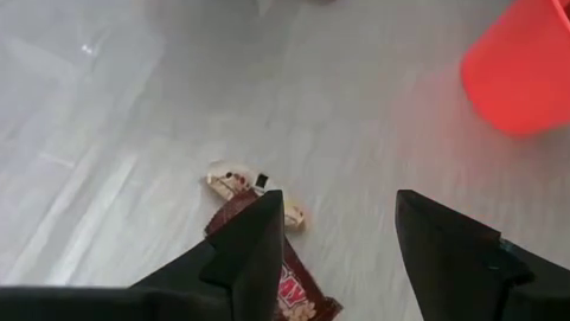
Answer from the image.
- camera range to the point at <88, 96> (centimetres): 25.5
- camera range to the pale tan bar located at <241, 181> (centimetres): 25.3
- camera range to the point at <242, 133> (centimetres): 28.1
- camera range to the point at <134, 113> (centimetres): 26.1
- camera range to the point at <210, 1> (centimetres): 31.3
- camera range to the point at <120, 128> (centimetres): 25.5
